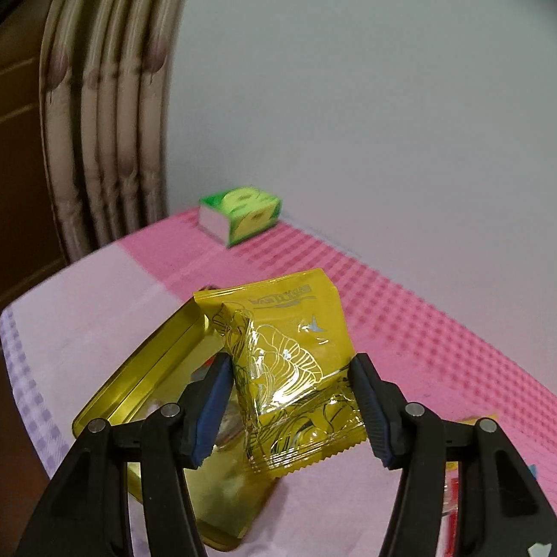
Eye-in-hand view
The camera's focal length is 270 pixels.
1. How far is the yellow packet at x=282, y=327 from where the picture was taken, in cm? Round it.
The depth is 12 cm.
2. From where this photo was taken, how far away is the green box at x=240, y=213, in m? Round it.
Roughly 0.43 m.
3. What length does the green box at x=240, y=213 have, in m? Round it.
Around 0.16 m, longest side.
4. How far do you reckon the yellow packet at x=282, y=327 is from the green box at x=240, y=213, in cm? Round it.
Approximately 36 cm.
